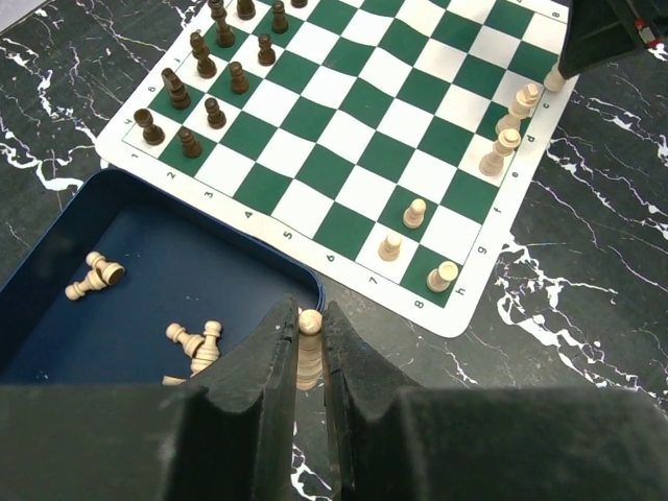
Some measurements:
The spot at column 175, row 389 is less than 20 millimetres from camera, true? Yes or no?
no
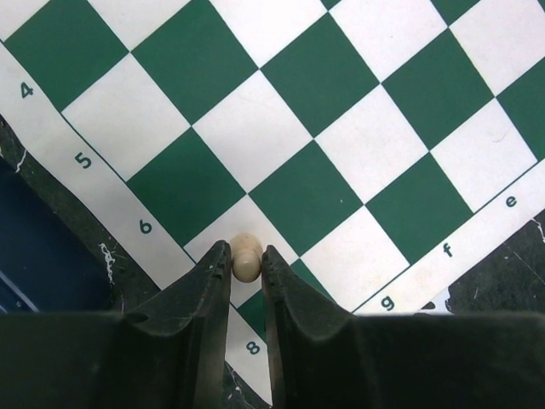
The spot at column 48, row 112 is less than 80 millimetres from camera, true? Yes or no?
no
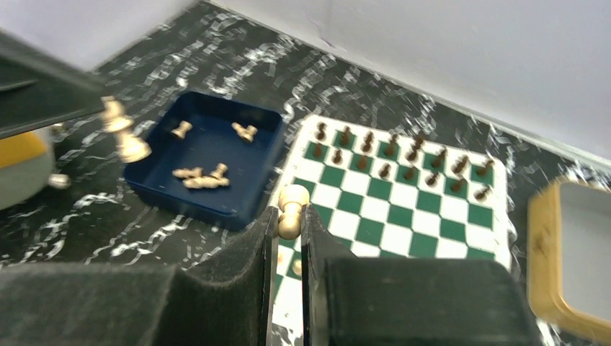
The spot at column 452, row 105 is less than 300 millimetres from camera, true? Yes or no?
no
